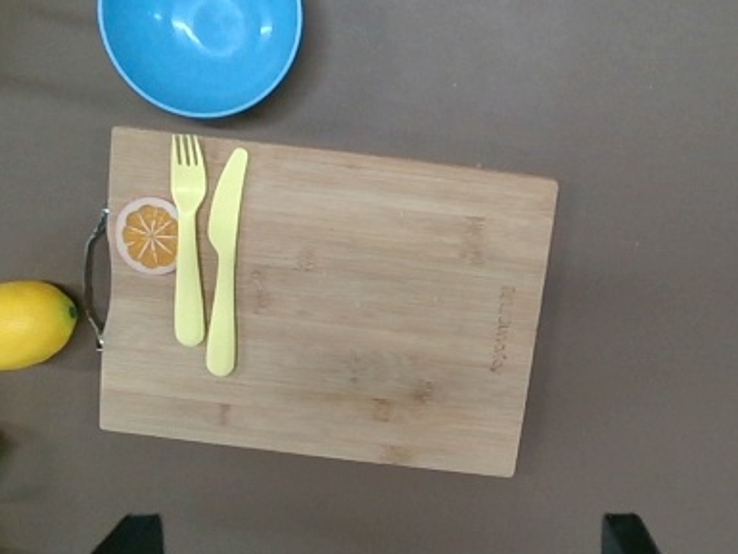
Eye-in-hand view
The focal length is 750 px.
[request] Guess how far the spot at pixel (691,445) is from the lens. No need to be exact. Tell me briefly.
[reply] Relative to the camera, the spot at pixel (691,445) sits at a depth of 586mm.
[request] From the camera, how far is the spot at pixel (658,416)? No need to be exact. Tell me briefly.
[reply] The spot at pixel (658,416) is at a depth of 584mm.
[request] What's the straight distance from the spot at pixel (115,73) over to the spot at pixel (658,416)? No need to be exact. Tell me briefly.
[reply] The estimated distance from the spot at pixel (658,416) to the spot at pixel (115,73) is 497mm.
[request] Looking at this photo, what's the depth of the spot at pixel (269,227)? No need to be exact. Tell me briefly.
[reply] Measured from the camera, the spot at pixel (269,227) is 565mm away.
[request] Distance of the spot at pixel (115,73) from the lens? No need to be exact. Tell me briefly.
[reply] From the lens, the spot at pixel (115,73) is about 562mm away.
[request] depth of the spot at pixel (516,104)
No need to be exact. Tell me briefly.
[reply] The spot at pixel (516,104) appears at a camera distance of 543mm.
